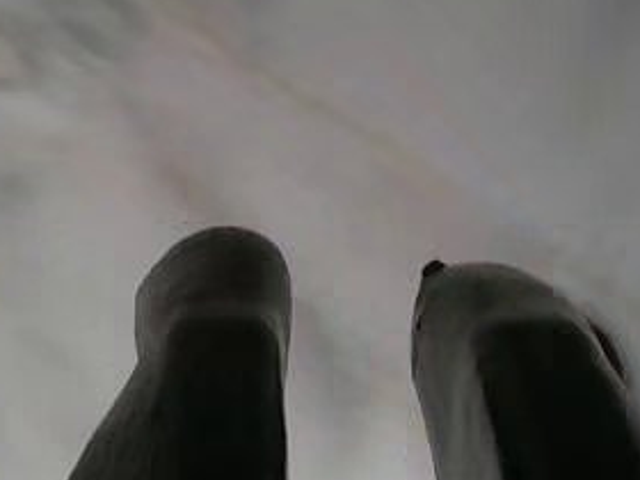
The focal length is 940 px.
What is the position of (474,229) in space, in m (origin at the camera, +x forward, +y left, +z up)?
(0.667, -0.108, 0.008)

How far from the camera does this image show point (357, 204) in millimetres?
675

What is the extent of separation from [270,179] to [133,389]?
1.986 ft

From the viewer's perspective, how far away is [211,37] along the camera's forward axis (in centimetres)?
69.9

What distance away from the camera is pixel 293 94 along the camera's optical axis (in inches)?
26.84

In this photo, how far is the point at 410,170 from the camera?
0.672 metres

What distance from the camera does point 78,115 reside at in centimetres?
72.4

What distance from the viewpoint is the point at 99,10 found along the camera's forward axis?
2.391 ft

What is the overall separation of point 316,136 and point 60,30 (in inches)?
9.28

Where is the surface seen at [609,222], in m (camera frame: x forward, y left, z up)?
(0.653, -0.198, 0.013)

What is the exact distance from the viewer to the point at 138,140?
70.7 centimetres

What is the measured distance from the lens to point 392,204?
26.49 inches

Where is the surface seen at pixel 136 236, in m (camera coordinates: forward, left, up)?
(0.706, 0.142, 0.003)

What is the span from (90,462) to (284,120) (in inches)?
24.21

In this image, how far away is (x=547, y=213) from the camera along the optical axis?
2.165 feet

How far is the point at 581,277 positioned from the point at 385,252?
0.136 meters
